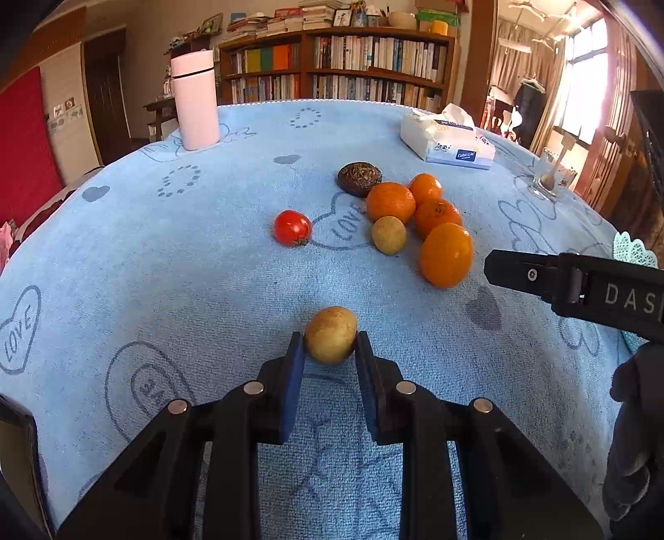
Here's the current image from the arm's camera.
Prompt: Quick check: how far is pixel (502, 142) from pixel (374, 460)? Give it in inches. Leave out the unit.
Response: 22.5

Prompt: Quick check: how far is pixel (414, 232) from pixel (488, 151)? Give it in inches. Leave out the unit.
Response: 9.2

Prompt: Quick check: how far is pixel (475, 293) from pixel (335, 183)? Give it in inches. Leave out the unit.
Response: 6.4

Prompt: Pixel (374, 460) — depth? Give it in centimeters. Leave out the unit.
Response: 9.3

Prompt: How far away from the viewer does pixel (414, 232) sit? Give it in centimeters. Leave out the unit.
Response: 20.0

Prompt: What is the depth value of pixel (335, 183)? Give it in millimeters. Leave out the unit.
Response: 239

